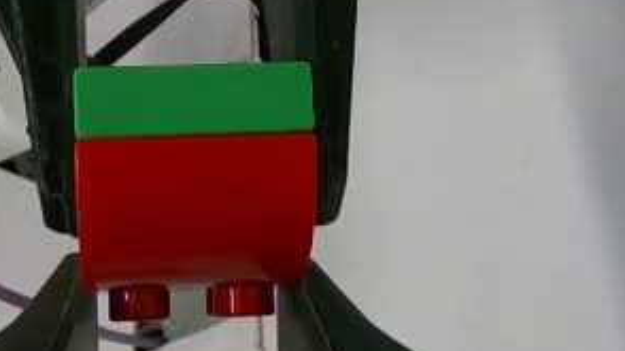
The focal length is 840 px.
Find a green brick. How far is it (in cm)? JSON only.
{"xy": [143, 98], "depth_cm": 11.0}
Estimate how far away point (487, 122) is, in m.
0.437
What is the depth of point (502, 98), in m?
0.435
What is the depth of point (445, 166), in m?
0.449
